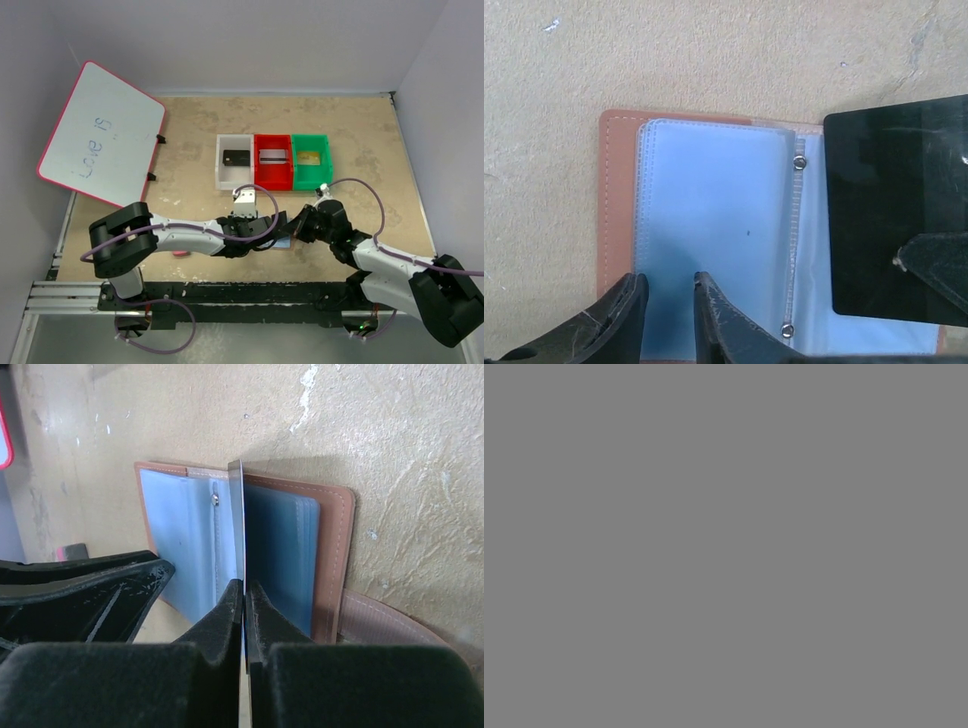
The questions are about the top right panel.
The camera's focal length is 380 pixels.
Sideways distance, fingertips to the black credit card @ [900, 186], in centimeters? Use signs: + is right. +9.0
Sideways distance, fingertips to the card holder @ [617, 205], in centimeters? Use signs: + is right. -2.0
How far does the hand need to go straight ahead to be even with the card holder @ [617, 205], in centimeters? 2.3
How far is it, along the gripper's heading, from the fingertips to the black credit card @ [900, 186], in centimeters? 2.5
